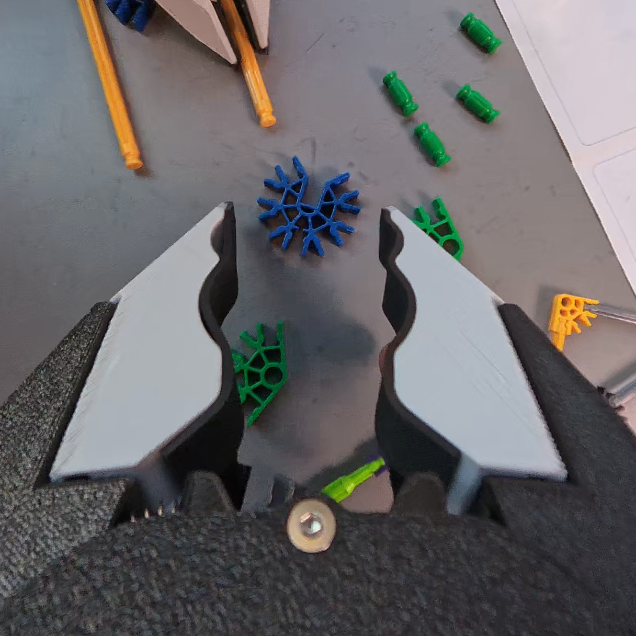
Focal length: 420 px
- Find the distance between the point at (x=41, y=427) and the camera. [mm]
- About 70 mm
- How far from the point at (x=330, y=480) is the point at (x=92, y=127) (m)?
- About 0.160 m
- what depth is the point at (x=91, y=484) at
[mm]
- About 64 mm
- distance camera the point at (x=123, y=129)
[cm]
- About 14.7 cm
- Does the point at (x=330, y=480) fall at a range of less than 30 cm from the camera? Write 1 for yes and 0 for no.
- 1
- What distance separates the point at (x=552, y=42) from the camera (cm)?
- About 15.6 cm
